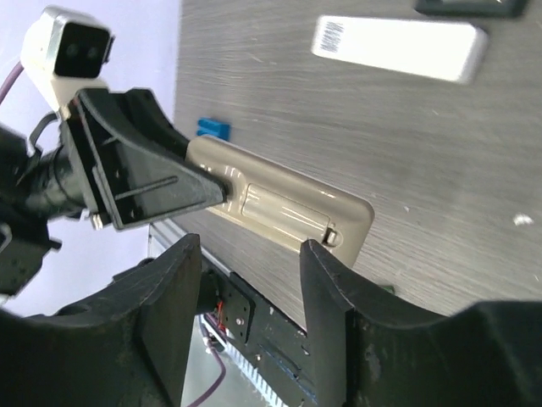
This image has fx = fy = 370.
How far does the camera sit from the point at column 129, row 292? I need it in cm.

The depth is 8.7 centimeters.

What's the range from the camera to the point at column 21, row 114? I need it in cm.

Roughly 59.9 centimeters.

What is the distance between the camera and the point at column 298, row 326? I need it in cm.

42.9 centimeters, roughly.

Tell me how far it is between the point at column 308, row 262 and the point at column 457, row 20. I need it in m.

Around 0.232 meters, point to point.

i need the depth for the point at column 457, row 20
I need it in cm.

Close to 26.1 centimeters.

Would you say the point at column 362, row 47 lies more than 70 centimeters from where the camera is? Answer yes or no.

No.

